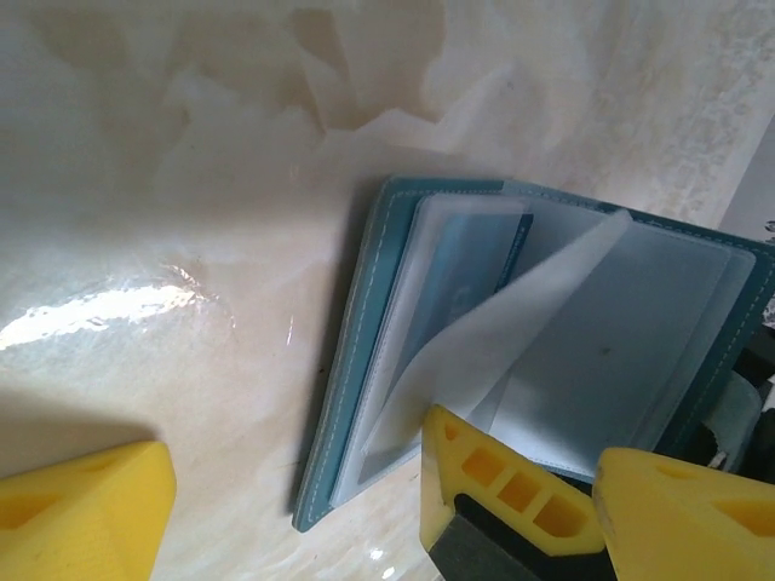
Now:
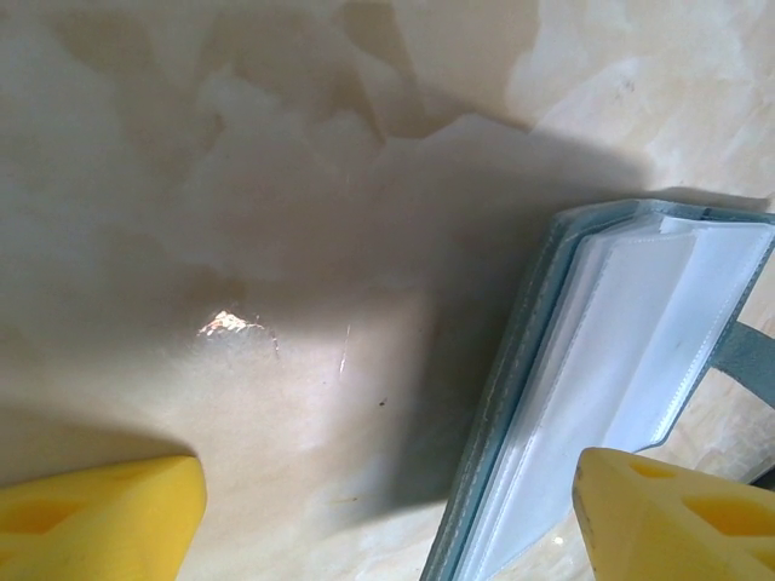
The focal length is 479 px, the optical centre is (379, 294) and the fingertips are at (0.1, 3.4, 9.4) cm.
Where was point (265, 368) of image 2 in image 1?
[223, 345]
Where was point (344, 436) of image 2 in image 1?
[290, 403]
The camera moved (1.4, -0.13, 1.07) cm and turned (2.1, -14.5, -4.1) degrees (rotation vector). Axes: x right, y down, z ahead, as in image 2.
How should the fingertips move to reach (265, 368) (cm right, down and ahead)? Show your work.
In image 1: (223, 345)
Lens distortion: small
Corrected for the turn = (223, 345) rotated by (-2.1, 14.5, 4.1) degrees = (345, 353)
Disparity in x = 345 − 265 = 80 px
Pixels from centre = 345 − 379 = -34 px
Depth = (focal length × move right − pixels from centre × move ahead) ÷ disparity = (479 × 1.4 − (-34) × 1.07) ÷ 80 = (670.6 − (-36.38)) ÷ 80 = 706.98 ÷ 80 = 8.8 cm
Right of the camera = (x − centre x) × depth ÷ focal length = (265 − 379) × 8.8 ÷ 479 = -2.1 cm
Down from the camera = (y − centre y) × depth ÷ focal length = (368 − 294) × 8.8 ÷ 479 = 1.4 cm
From the fingertips = (right, down, depth) − fingertips = (-2.1, 1.4, 8.8) − (0.1, 3.4, 9.4) = (-2.2, -2.0, -0.6) cm
Between the fingers? no
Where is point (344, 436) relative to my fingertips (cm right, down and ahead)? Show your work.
In image 1: (290, 403)
Lens distortion: small
Corrected for the turn = (290, 403) rotated by (-2.1, 14.5, 4.1) degrees = (404, 417)
Disparity in x = 404 − 344 = 60 px
Pixels from centre = 404 − 379 = 25 px
Depth = (focal length × move right − pixels from centre × move ahead) ÷ disparity = (479 × 1.4 − 25 × 1.07) ÷ 60 = (670.6 − 26.75) ÷ 60 = 643.85 ÷ 60 = 10.7 cm
Right of the camera = (x − centre x) × depth ÷ focal length = (344 − 379) × 10.7 ÷ 479 = -0.8 cm
Down from the camera = (y − centre y) × depth ÷ focal length = (436 − 294) × 10.7 ÷ 479 = 3.2 cm
From the fingertips = (right, down, depth) − fingertips = (-0.8, 3.2, 10.7) − (0.1, 3.4, 9.4) = (-0.9, -0.2, 1.3) cm
Between the fingers? maybe
